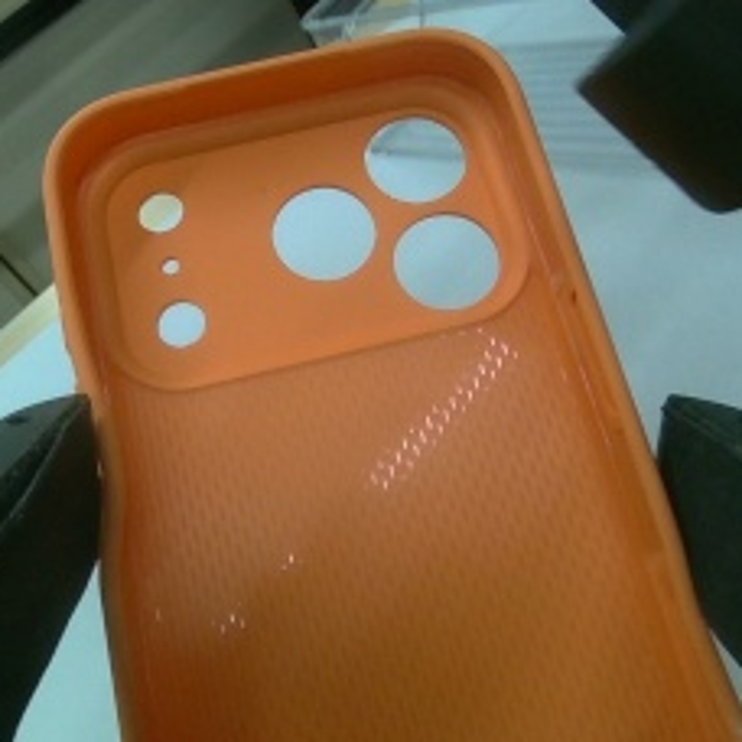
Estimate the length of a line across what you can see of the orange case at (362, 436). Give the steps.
Actual size ≈ 6.7 cm
Edges: (104, 474), (626, 398)
Size in pixels = √((626 − 104)² + (474 − 398)²) = 528 px
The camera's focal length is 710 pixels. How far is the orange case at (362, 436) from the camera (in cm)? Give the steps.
Depth = focal length × actual size ÷ size in pixels = 710 × 6.7 ÷ 528 = 9.0 cm
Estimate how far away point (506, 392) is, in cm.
9.6
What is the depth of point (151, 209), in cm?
10.6
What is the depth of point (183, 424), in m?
0.097
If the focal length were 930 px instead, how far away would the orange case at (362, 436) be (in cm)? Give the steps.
Depth = focal length × actual size ÷ size in pixels = 930 × 6.7 ÷ 528 = 11.8 cm
